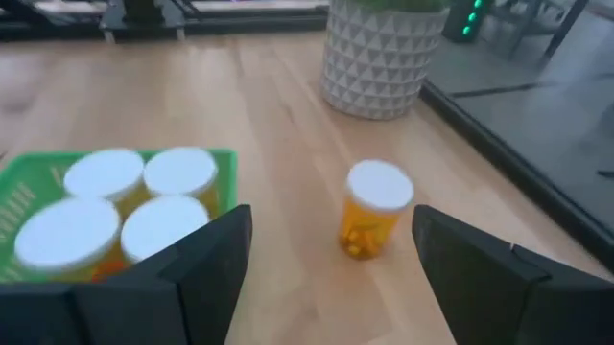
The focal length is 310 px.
Q1. Which way, left or right, would I slide the gripper in a photo edit to move it toward the white cap @ (171, 216)?
A1. left

Q2. During a right-to-left gripper sweep in the camera's view, is the white cap @ (171, 216) reached after or before the gripper's present spot?
A2. after

Q3. Which half of the photo, right or left, would you crop off to keep the part of the basket @ (33, 175)?
A3. right

